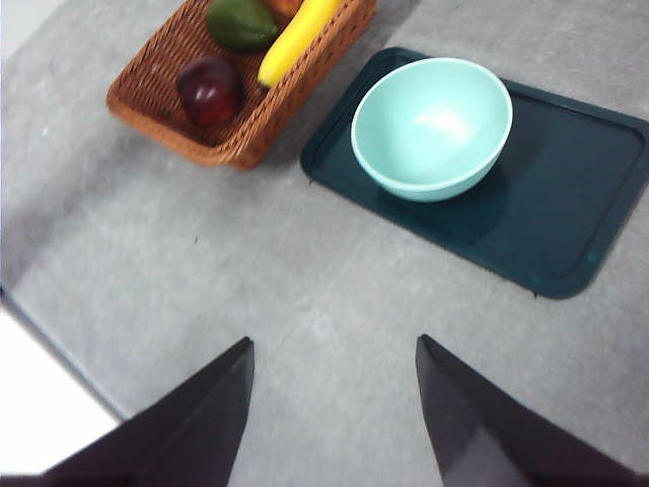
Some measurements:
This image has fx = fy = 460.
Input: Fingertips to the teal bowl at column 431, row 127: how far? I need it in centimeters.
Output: ~31.9 centimeters
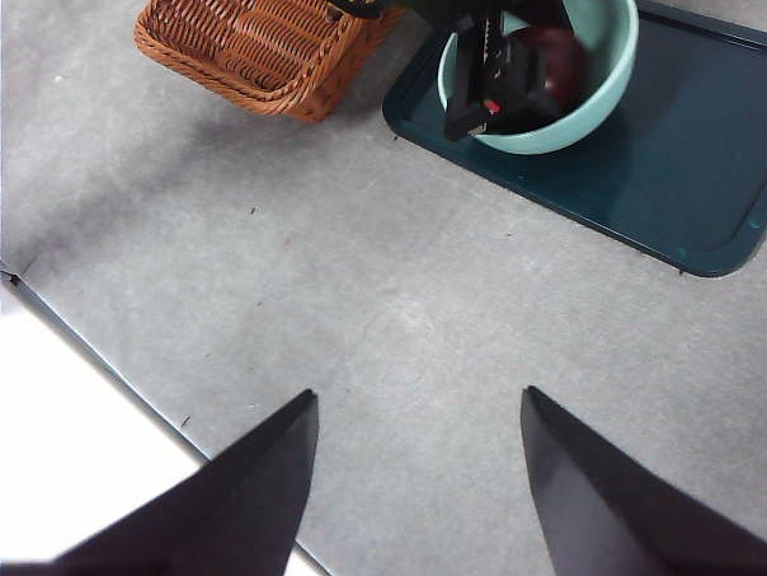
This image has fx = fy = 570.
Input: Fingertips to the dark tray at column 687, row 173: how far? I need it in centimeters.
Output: ~29.0 centimeters
